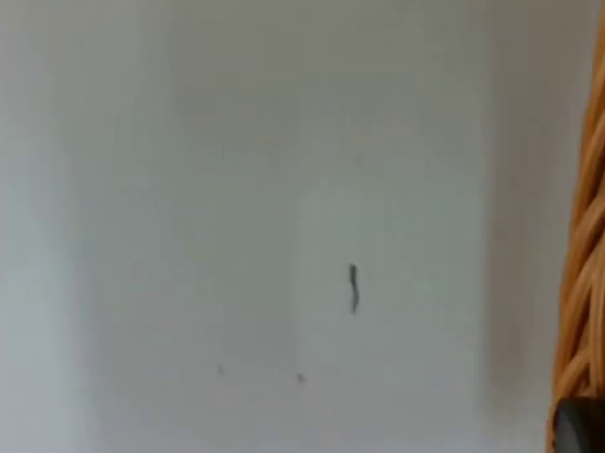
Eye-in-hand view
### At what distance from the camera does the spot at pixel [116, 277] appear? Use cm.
roughly 17.8 centimetres

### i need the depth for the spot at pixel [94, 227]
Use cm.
roughly 17.3 centimetres

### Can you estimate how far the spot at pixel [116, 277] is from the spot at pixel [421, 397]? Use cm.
roughly 8.9 centimetres

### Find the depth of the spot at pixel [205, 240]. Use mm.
roughly 182 millimetres

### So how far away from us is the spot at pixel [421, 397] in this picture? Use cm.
roughly 21.5 centimetres

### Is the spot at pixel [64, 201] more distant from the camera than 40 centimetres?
no

